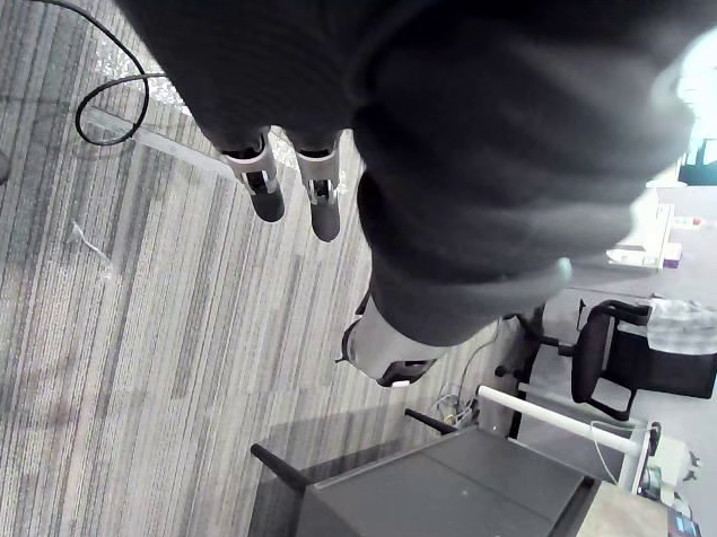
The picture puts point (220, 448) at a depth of 747 mm.
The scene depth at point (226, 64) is 66 mm.
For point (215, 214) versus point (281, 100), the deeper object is point (215, 214).
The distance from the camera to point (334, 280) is 917 mm.
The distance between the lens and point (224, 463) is 759 mm.
